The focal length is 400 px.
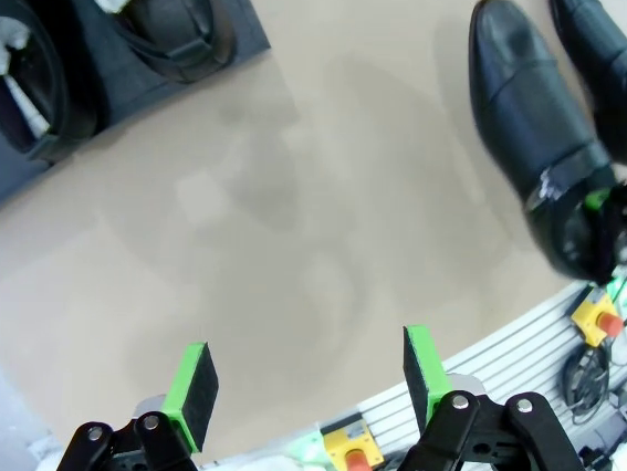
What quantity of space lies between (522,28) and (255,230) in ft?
1.035

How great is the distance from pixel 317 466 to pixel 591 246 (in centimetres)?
54.2

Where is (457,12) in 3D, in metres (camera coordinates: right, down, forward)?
(0.157, -0.242, 0.371)

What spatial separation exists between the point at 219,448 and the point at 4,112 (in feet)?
1.422

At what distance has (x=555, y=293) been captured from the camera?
45.5cm

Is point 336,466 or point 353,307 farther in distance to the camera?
point 336,466

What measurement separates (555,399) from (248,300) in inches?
26.29

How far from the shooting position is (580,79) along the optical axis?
0.401m

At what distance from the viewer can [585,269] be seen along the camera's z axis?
0.961 ft

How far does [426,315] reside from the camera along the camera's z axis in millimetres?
437

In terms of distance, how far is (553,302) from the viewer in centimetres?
61.3

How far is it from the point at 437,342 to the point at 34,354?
0.489 meters

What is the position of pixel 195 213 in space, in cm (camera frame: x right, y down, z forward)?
(-11.7, -2.1, 38.5)

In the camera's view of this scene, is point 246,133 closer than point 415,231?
Yes

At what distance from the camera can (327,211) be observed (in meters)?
0.400

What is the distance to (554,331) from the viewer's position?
24.74 inches

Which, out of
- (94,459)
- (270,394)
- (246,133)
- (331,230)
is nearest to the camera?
(94,459)

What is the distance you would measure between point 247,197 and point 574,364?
669mm

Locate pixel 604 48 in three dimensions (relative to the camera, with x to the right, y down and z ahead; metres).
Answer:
(0.334, -0.214, 0.336)

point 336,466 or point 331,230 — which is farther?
point 336,466

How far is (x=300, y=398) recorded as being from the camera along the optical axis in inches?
17.33

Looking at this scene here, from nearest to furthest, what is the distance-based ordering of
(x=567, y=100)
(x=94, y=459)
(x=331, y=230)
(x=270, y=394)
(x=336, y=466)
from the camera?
(x=94, y=459), (x=567, y=100), (x=331, y=230), (x=270, y=394), (x=336, y=466)

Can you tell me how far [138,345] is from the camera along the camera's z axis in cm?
40.6
